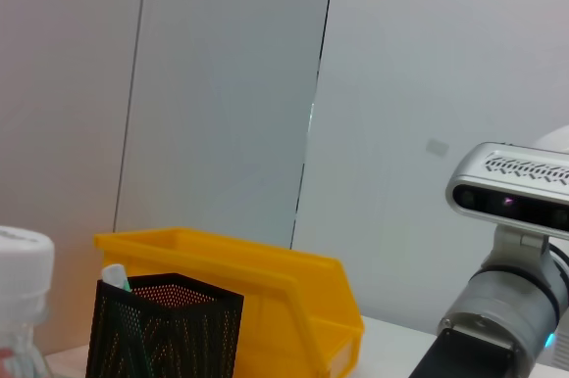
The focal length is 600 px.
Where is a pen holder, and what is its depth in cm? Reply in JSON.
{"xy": [162, 358], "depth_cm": 36.7}
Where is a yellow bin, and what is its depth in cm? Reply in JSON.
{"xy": [265, 307], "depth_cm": 46.2}
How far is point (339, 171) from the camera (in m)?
0.944
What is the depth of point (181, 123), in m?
0.664
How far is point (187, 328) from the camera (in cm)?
37.5
